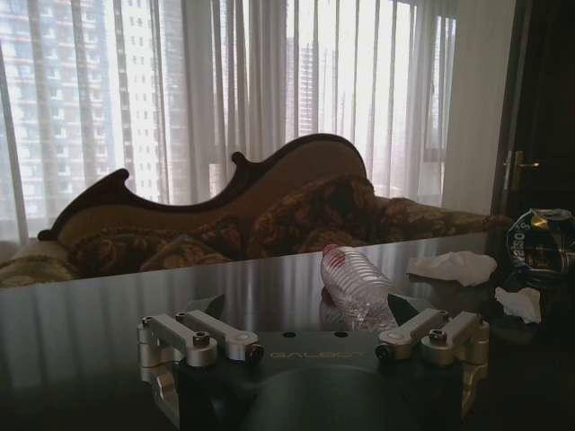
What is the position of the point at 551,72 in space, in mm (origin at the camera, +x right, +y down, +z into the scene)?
(1509, -845, 2011)

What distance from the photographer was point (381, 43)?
2.725 m

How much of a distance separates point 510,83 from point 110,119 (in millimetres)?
2337

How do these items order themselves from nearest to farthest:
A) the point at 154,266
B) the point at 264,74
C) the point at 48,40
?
the point at 154,266
the point at 48,40
the point at 264,74

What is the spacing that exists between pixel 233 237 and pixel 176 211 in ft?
1.025

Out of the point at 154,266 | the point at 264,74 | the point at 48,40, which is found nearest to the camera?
the point at 154,266

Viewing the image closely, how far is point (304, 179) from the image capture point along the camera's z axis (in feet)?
6.189

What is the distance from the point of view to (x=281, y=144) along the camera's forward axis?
2506 millimetres

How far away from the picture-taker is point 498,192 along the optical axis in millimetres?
2168

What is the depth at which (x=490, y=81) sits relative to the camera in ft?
7.122

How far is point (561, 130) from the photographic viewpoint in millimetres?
2091

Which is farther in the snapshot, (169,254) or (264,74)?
(264,74)

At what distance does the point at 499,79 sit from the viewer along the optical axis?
2.115 meters

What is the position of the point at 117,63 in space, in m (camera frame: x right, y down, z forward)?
(-0.975, -0.891, 2.002)

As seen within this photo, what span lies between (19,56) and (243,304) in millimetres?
2158

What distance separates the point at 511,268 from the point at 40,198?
2.244 metres

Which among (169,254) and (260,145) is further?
(260,145)

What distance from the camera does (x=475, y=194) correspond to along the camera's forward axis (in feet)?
7.630

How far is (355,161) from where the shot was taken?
204.9 centimetres

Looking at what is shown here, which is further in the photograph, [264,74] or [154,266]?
[264,74]

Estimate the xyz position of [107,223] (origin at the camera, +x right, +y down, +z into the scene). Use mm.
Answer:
(-785, 16, 1528)

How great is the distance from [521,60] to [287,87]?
1411 millimetres

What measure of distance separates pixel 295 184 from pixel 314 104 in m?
0.979
